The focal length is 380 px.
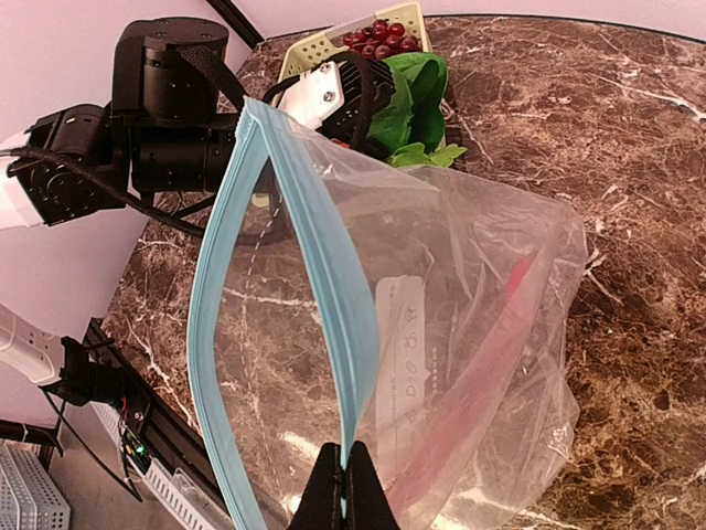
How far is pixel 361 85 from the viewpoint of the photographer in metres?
0.201

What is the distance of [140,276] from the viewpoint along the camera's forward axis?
610 millimetres

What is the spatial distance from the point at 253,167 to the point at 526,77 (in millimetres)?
428

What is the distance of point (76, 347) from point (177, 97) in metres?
0.426

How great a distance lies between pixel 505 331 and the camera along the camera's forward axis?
0.249 metres

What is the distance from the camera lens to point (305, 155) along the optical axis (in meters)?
0.102

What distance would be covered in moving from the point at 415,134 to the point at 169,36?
0.216 meters

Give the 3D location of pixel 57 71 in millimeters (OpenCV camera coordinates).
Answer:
(-504, -343, 474)

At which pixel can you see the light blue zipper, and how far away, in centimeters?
[320,276], 8.7 centimeters

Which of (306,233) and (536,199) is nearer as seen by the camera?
(306,233)

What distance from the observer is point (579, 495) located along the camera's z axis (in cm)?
22.6

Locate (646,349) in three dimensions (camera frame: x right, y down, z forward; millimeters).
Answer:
(256, 71, 242)

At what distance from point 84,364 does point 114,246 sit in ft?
0.983

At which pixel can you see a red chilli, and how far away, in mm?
(485, 375), 239 mm

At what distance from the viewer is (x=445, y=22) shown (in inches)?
19.35

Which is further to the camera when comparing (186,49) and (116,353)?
(116,353)

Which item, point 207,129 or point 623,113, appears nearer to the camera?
point 207,129

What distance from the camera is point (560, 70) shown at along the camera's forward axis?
0.372 metres

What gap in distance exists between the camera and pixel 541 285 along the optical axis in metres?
0.267
